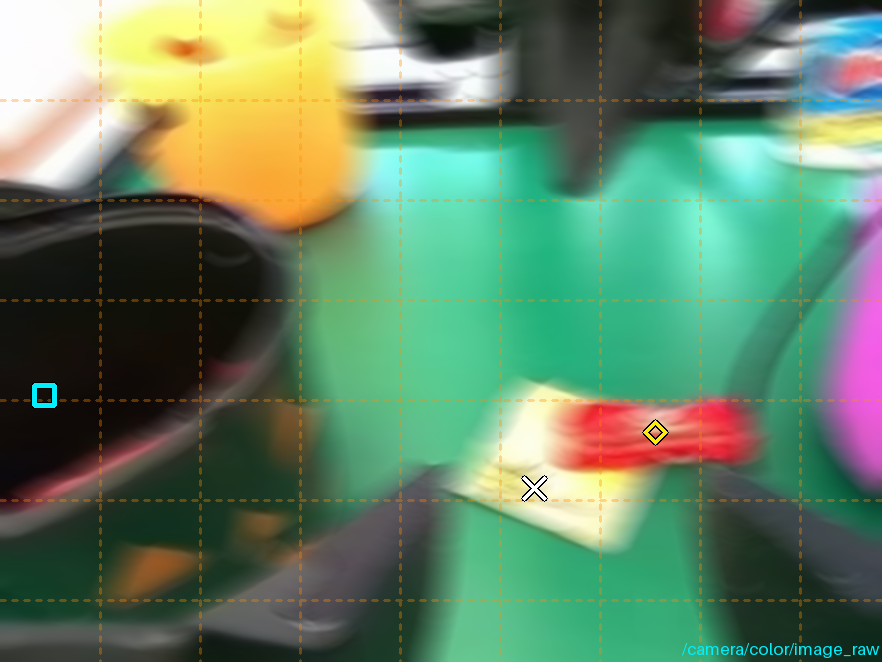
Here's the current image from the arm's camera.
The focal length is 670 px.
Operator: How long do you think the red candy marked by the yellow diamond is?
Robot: 3.5 inches
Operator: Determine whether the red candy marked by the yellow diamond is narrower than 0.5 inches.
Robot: No
